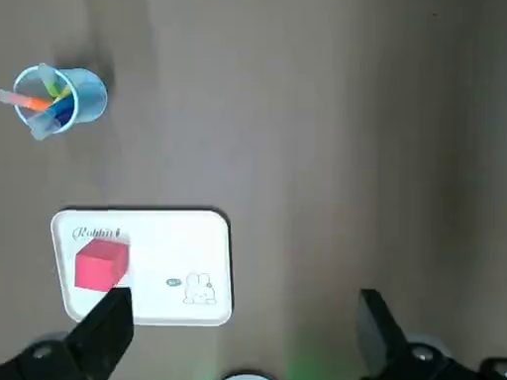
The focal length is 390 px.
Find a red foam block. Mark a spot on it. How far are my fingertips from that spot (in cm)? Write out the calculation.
Where the fingertips would meet: pixel (247, 295), depth ≈ 15.6 cm
Red foam block: pixel (102, 259), depth ≈ 60.7 cm
Ahead = object depth − fingertip depth = 60.7 − 15.6 = 45.1 cm
Right of the fingertips ≈ -25.4 cm
Down from the fingertips ≈ 9.1 cm
Straight-line distance = √(ahead² + right² + down²) = √(45.1² + (-25.4)² + 9.1²) = 52.6 cm
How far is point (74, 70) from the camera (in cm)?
55.7
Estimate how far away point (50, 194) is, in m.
0.645
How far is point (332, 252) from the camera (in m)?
0.647
